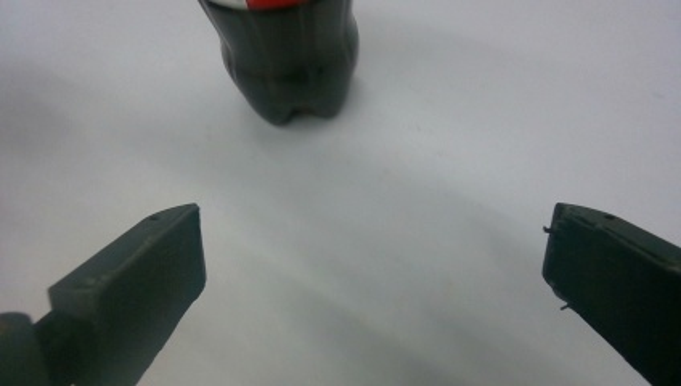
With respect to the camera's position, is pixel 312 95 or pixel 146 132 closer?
pixel 312 95

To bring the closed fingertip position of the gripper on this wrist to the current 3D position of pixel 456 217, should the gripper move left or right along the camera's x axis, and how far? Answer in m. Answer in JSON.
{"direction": "right", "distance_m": 0.040}

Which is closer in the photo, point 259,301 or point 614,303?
point 614,303

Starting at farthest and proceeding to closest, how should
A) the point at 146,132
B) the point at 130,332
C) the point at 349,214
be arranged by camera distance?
the point at 146,132 → the point at 349,214 → the point at 130,332

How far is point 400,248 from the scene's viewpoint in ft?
0.459

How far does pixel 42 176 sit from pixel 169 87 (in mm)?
76

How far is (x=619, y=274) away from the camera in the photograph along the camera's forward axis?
0.070 m

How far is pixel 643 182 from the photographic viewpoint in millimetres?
148

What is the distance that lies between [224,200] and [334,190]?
0.050 metres

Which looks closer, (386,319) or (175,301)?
(175,301)

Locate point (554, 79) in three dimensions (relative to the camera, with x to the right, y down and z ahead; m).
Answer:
(0.113, -0.059, 0.182)

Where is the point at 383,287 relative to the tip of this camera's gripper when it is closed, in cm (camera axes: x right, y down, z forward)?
(0.7, 2.9, 2.0)

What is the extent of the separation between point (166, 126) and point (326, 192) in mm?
95

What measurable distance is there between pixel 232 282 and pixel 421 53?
0.157m

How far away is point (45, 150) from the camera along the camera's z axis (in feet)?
0.582

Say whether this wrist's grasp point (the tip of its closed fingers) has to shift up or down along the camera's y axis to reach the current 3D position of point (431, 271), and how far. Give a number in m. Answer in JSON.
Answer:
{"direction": "down", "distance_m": 0.024}

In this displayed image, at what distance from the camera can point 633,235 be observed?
0.071 meters

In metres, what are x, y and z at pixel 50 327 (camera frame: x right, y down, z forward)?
(-0.043, 0.020, 0.052)

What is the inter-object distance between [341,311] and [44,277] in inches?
4.84

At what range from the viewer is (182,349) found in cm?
12.5

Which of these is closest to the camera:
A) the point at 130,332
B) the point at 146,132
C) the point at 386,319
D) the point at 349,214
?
the point at 130,332

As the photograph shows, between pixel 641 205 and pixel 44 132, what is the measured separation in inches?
11.30

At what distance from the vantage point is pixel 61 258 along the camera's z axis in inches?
5.75

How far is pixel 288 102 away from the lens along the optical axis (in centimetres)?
15.7

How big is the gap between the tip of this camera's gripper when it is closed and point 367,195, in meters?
0.041

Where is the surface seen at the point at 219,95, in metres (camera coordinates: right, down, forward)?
(-0.066, -0.053, 0.190)

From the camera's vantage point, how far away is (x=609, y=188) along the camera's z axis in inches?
5.80
